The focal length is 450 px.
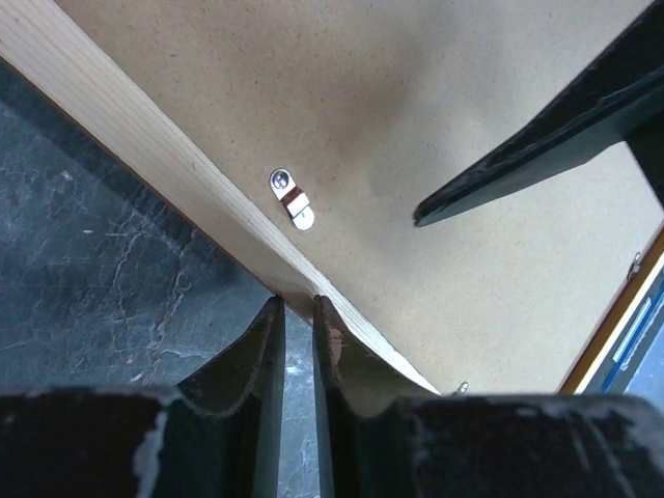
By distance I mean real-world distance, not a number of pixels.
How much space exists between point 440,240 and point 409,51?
79 millimetres

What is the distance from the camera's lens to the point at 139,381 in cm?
14.0

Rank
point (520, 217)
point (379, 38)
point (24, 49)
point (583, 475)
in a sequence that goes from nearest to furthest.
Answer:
point (583, 475)
point (24, 49)
point (379, 38)
point (520, 217)

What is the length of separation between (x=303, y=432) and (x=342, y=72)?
0.482ft

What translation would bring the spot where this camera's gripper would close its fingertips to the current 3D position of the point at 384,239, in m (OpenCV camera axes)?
(0.032, -0.023, 0.027)

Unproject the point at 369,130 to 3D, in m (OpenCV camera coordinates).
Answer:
(0.013, -0.041, 0.155)

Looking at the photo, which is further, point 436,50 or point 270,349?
point 436,50

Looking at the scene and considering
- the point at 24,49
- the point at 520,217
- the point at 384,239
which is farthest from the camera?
the point at 520,217

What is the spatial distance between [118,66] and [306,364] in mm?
129

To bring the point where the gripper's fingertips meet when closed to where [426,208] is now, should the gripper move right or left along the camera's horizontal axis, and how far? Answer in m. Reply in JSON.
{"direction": "right", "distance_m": 0.041}

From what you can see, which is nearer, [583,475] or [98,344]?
[583,475]

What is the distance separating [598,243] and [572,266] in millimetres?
32

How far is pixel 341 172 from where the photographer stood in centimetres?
15.3

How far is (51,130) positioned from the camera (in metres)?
0.105

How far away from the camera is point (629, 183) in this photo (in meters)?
0.306

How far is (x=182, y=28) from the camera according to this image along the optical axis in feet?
0.356

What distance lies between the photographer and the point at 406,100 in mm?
162

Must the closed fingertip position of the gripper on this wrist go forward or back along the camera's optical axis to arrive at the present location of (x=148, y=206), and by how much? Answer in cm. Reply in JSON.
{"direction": "back", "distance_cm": 2.3}

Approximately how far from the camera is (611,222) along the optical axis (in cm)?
30.5

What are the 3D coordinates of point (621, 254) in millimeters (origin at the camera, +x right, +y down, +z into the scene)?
(207, 4, 334)

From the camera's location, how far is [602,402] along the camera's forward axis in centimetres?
3.5

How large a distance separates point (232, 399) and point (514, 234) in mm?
200

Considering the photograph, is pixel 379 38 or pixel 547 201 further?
pixel 547 201

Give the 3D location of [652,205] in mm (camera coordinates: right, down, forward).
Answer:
(233, -31, 341)

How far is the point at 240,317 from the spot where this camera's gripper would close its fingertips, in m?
0.023

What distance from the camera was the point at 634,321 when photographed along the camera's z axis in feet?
1.388
